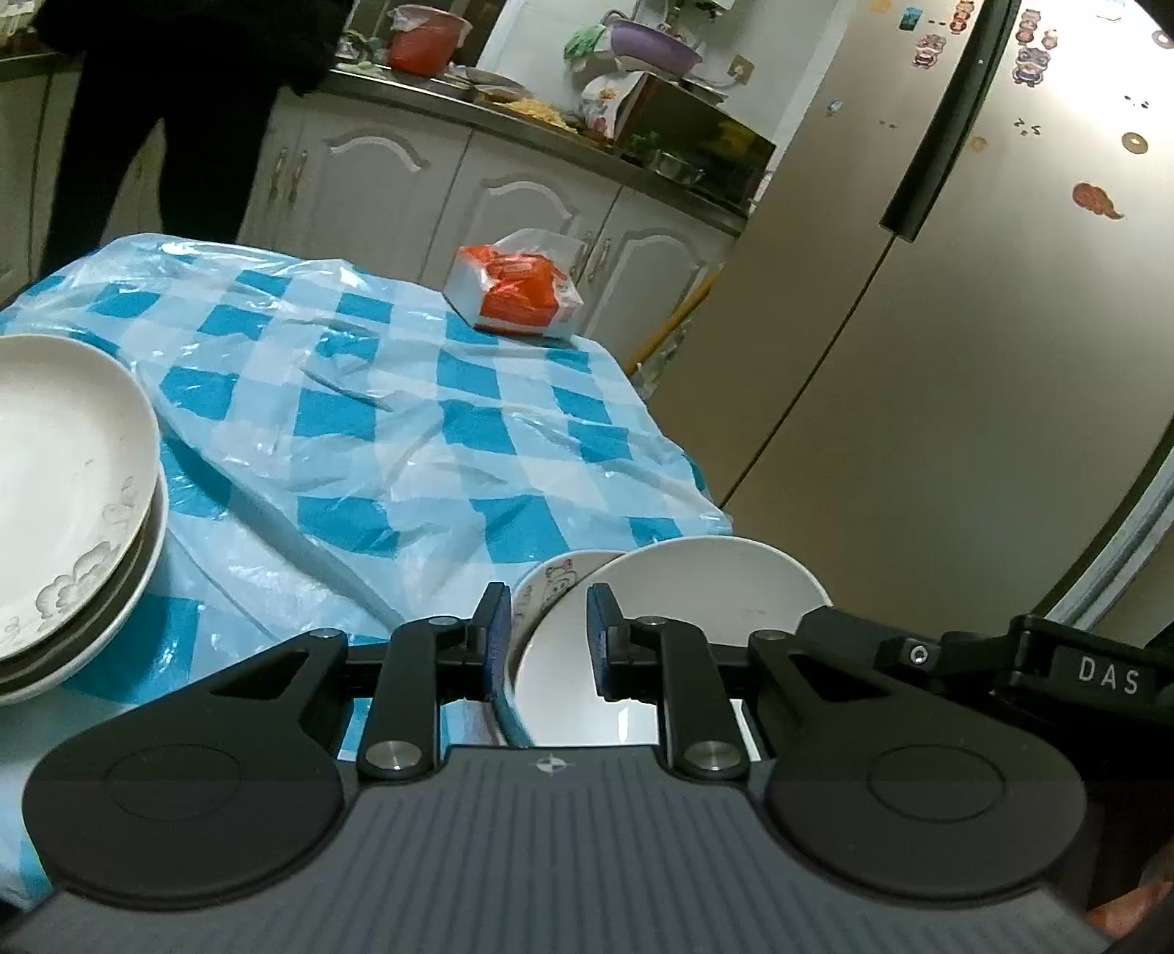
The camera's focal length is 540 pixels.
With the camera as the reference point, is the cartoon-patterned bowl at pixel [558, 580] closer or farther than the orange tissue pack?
Closer.
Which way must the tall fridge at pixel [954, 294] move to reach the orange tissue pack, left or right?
Left.
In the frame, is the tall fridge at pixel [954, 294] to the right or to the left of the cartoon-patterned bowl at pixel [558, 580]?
Right.
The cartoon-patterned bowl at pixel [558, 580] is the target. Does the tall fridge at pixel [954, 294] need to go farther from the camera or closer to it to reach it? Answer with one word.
Closer.
